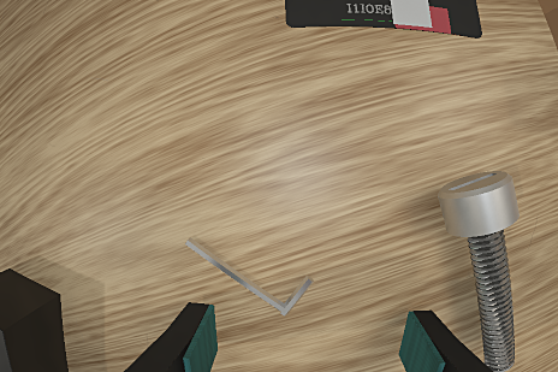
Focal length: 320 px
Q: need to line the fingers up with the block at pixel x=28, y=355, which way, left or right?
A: left
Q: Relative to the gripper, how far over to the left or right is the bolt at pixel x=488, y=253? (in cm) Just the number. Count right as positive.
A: 6.6
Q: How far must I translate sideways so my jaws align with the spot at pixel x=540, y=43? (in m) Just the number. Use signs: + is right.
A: 0.112
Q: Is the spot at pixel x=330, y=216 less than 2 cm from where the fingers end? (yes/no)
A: No
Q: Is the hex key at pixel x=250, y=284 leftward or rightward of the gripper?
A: left
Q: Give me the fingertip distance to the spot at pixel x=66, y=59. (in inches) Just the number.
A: 7.0
